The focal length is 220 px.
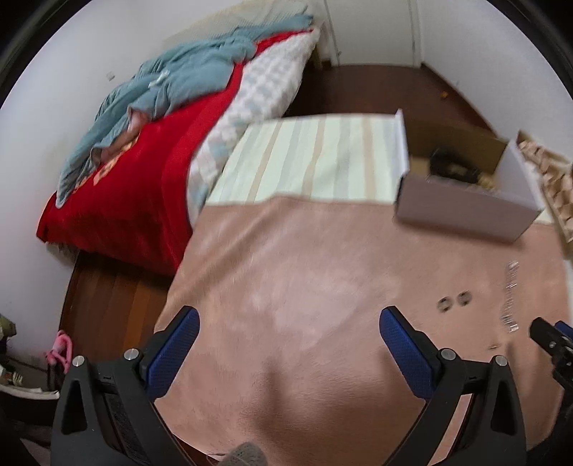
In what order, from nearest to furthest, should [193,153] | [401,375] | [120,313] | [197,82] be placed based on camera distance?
[401,375] → [193,153] → [197,82] → [120,313]

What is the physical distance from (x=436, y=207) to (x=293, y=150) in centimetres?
22.9

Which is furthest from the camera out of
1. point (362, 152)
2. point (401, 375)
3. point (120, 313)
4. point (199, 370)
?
point (120, 313)

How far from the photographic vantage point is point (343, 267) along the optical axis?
0.215 m

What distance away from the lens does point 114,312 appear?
82.1 cm

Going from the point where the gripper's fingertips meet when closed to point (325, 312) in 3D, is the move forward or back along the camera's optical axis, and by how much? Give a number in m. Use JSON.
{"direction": "forward", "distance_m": 0.067}

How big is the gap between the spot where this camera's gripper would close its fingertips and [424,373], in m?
0.088

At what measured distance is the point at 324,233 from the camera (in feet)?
0.784

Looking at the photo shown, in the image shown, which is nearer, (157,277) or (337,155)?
(337,155)

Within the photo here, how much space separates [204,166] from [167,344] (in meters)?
0.313

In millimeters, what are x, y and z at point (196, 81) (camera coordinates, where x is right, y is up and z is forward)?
(-256, 450, 450)

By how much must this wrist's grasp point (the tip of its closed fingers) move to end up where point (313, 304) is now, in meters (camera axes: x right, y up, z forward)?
(0.024, -0.024, 0.074)

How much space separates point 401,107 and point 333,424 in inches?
59.84

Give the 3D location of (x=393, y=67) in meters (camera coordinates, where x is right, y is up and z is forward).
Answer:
(1.019, 1.710, 1.436)

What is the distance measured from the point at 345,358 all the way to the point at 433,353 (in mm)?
123

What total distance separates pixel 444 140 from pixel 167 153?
17.21 inches

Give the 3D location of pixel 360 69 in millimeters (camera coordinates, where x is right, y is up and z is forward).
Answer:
(668, 1604, 1481)

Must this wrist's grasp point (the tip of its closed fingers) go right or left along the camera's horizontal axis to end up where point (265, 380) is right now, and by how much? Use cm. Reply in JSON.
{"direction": "left", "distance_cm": 2.1}

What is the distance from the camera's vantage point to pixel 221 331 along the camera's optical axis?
0.211 metres

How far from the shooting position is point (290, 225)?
0.252 m

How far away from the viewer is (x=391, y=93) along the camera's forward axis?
3.799 feet

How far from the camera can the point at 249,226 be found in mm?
261

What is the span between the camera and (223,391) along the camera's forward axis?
0.177 m

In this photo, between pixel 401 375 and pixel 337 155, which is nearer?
pixel 401 375

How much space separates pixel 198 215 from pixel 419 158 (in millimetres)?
343

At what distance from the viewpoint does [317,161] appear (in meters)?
0.292

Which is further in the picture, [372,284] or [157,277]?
[157,277]
